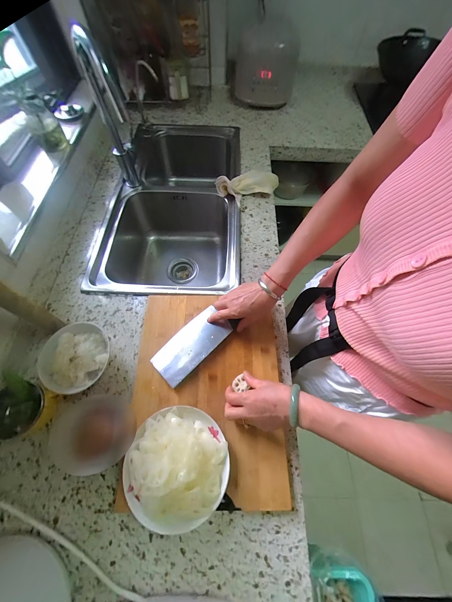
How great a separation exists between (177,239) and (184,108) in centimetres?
53.8

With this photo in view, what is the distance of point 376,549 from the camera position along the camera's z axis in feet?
3.107

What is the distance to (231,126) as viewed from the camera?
2.886ft

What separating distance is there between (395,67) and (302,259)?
1199 millimetres

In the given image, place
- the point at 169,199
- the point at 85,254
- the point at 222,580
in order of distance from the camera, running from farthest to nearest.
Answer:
1. the point at 169,199
2. the point at 85,254
3. the point at 222,580

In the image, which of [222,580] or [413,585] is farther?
[413,585]

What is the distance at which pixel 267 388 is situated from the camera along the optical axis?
0.380 m

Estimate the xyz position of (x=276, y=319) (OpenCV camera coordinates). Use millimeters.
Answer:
(120, 44, 540)

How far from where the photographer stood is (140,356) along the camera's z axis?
0.471 m

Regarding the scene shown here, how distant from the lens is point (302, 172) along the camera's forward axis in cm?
108.6

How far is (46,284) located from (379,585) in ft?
5.257

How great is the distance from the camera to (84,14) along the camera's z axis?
29.20 inches

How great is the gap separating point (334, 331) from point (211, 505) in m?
0.336

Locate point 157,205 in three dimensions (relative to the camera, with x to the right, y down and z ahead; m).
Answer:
(-0.235, -0.329, 0.771)

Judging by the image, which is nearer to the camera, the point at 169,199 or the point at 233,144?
the point at 169,199

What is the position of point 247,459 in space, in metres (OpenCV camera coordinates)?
(0.037, 0.280, 0.396)

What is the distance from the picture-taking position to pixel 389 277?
0.218m

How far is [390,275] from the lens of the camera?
0.216m

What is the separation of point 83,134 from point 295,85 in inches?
34.89

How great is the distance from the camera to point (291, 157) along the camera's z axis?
2.919ft

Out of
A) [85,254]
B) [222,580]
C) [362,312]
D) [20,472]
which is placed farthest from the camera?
[85,254]

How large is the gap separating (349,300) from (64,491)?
0.569 m
